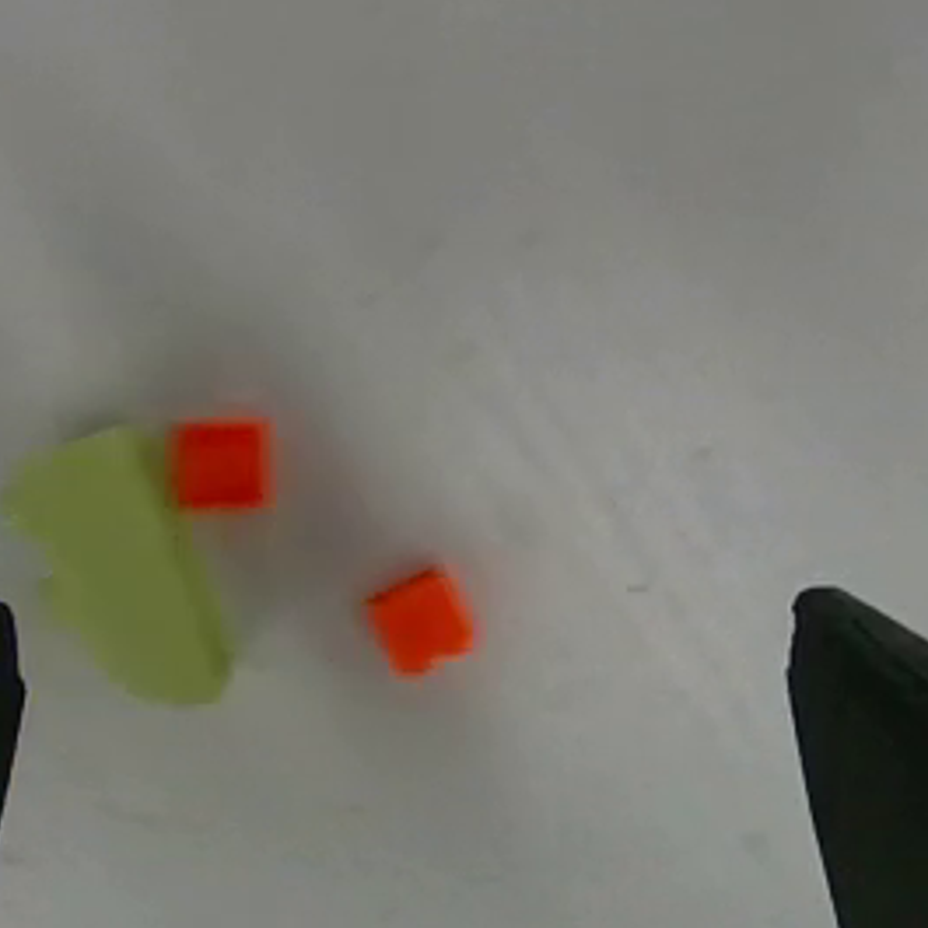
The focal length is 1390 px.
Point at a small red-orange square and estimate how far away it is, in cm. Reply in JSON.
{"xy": [425, 621], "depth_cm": 24.3}
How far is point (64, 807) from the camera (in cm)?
25.2
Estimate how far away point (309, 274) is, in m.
0.26
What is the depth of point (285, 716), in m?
0.26
